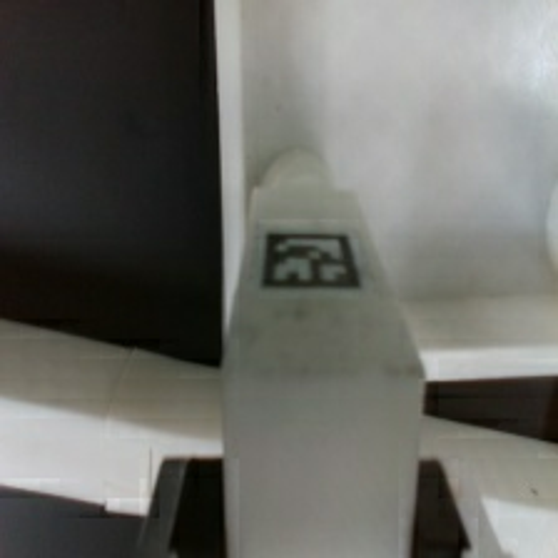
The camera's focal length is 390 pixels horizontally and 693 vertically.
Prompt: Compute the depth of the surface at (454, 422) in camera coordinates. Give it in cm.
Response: Approx. 17.4 cm

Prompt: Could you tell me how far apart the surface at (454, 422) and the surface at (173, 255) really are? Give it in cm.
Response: Approx. 12.7 cm

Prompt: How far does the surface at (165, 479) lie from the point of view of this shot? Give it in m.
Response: Approx. 0.080 m

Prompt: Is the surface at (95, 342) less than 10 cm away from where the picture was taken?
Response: No

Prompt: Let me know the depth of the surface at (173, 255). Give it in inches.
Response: Approx. 6.1 in

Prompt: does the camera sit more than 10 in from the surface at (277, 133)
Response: No

